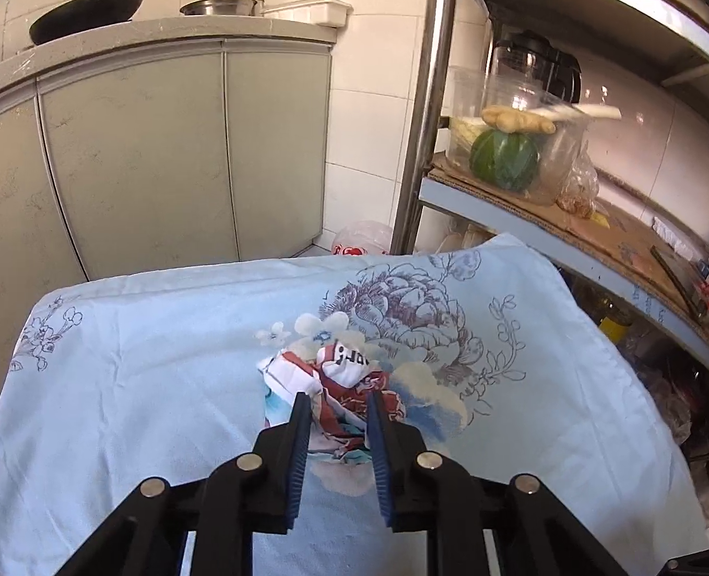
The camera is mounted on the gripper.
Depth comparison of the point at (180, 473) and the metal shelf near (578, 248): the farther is the metal shelf near (578, 248).
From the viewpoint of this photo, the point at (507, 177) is 38.1 cm away.
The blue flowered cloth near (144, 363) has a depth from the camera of 17.3 cm.
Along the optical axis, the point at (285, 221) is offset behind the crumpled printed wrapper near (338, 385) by 82.2 cm.
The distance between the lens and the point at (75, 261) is 43.3 cm.
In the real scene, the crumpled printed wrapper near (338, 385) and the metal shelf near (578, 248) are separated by 37.4 cm, point to point.
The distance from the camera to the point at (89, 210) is 42.6 cm.
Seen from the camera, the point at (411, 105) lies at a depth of 75.6 cm.
